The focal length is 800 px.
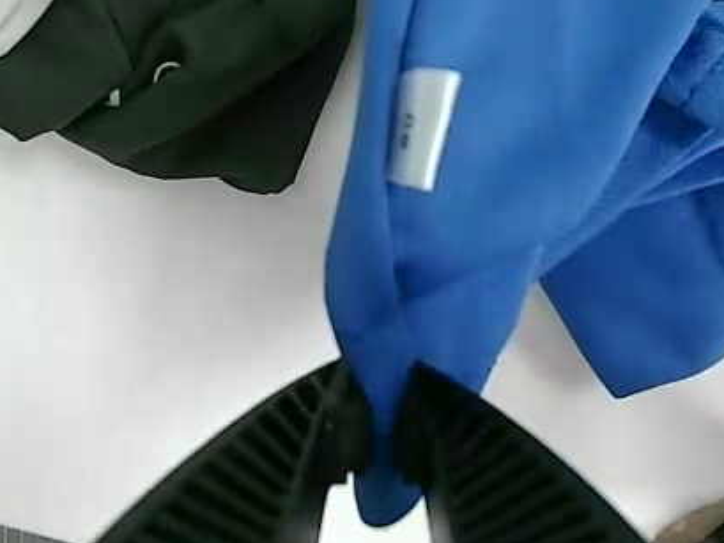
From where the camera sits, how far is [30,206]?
290mm

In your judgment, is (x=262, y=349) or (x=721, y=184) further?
(x=262, y=349)

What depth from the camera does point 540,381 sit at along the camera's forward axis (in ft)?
0.848

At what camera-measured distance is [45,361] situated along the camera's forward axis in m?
0.304

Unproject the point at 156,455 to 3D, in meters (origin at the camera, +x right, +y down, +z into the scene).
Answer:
(-0.075, 0.068, 0.301)

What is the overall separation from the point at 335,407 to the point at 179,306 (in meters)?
0.173

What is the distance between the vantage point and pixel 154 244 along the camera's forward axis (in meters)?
0.281

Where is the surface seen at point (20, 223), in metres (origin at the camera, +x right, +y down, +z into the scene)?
(-0.120, -0.017, 0.293)

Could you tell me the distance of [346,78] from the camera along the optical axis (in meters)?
0.249

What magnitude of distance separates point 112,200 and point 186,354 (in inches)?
2.32

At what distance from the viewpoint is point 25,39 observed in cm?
22.4

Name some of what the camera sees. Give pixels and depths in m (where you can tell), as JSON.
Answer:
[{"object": "dark shirt", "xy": [193, 41], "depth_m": 0.223}, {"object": "blue shirt", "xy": [546, 110]}]

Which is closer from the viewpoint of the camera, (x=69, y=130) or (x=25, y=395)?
(x=69, y=130)

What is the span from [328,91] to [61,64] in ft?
0.242

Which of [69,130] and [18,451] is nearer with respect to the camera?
[69,130]

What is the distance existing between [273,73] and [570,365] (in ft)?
0.425

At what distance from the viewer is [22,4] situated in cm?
21.8

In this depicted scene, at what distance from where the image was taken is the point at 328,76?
23.9 cm
